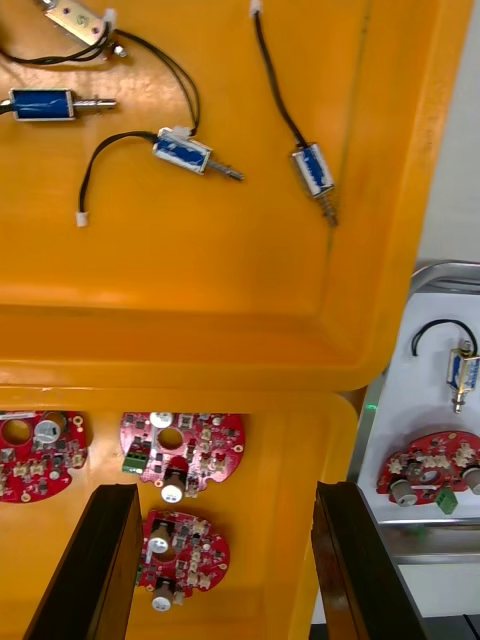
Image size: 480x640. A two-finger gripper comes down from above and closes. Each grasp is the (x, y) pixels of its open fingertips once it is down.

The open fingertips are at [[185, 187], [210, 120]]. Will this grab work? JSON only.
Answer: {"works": true}

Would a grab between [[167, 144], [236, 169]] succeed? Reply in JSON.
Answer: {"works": false, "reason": "too_narrow"}

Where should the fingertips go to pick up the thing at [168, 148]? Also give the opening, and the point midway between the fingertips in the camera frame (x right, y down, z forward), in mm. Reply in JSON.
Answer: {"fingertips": [[189, 191], [215, 120]], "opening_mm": 42, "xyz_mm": [-16, -89, 227]}

